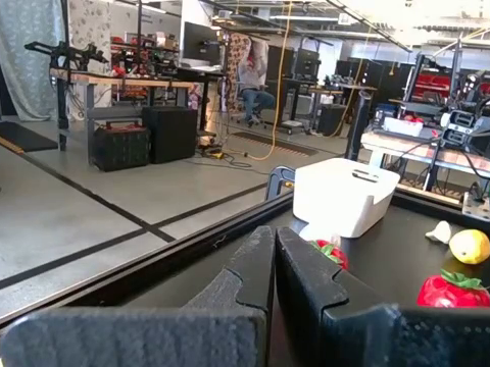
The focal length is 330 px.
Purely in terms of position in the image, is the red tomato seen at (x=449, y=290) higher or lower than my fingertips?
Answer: In the image, the red tomato seen at (x=449, y=290) appears lower than the fingertips.
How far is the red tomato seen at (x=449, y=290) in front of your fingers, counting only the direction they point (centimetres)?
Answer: About 17.6 cm.
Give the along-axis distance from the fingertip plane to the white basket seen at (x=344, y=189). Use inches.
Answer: 15.6 in more.
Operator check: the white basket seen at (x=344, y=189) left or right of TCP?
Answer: Going by the photo, right.
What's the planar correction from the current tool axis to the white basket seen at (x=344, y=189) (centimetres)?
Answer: Move the gripper 14.5 cm right and 12.8 cm down.
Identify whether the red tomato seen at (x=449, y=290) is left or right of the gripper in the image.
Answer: Right, I think.
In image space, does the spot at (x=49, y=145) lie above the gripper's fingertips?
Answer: Yes.
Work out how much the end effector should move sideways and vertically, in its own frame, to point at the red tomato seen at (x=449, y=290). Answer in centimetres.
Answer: In gripper coordinates, pointing the fingers straight at the red tomato seen at (x=449, y=290) calls for a shift of 19.2 cm right and 15.4 cm down.
